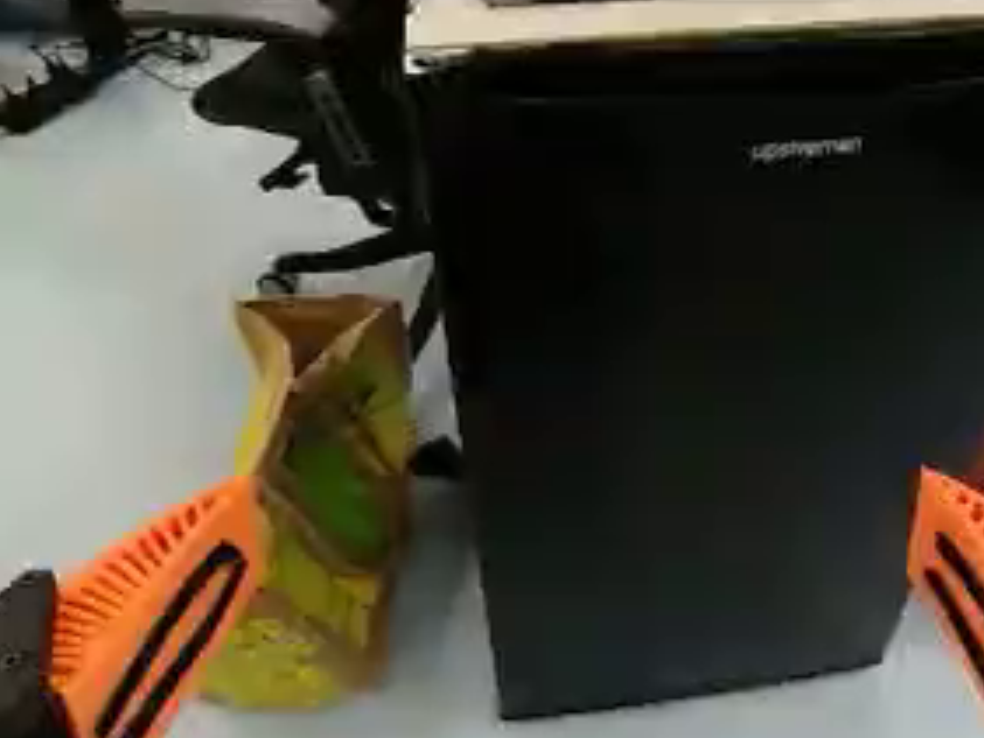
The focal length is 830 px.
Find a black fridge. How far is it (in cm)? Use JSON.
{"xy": [758, 236], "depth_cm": 54.1}
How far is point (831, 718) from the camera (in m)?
0.96
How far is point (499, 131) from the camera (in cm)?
47.0
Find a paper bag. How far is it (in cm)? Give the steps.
Pixel: (327, 410)
Edge pixels: (296, 708), (335, 297)
Size in the image = sqrt((335 - 296)**2 + (708 - 297)**2) = 413 px
Physical size ~ 48.2 cm
Depth = focal length * physical size / size in the image = 830 * 48.2 / 413 = 96.9 cm
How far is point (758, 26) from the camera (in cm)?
48.3
